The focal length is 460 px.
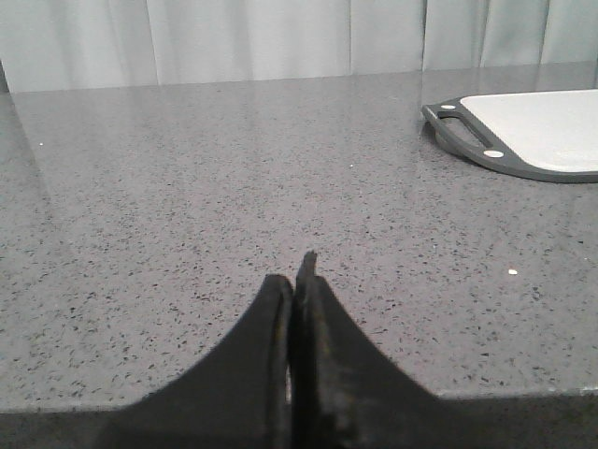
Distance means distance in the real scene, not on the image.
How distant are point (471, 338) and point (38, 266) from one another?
9.90 inches

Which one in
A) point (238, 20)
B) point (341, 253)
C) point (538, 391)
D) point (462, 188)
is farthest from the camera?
point (238, 20)

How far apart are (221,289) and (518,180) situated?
0.245 metres

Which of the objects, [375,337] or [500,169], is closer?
[375,337]

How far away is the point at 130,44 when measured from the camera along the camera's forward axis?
73.4 cm

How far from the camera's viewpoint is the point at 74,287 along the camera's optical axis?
0.860ft

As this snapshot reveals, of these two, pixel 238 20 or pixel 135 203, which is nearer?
pixel 135 203

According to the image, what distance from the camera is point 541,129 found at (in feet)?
1.443

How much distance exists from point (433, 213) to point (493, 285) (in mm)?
82

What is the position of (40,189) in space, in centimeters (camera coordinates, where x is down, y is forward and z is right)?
(-1.2, 39.6, -22.2)

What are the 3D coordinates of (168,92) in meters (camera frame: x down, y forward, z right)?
(-0.173, 0.716, -0.204)

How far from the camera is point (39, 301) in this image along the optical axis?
9.94 inches

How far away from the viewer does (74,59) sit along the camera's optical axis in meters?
0.744

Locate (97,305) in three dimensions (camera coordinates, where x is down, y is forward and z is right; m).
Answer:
(0.054, 0.246, -0.108)

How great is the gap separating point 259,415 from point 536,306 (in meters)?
0.206

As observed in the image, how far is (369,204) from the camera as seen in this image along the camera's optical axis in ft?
1.094

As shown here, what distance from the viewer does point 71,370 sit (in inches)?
8.08

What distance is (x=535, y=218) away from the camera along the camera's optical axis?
30.2 cm

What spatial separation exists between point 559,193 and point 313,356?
1.012 ft

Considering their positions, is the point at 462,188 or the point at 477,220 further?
the point at 462,188

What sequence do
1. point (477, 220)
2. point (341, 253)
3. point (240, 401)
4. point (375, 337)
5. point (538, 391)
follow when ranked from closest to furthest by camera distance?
1. point (240, 401)
2. point (538, 391)
3. point (375, 337)
4. point (341, 253)
5. point (477, 220)

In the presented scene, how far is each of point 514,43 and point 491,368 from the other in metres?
0.687

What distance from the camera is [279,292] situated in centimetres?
10.9
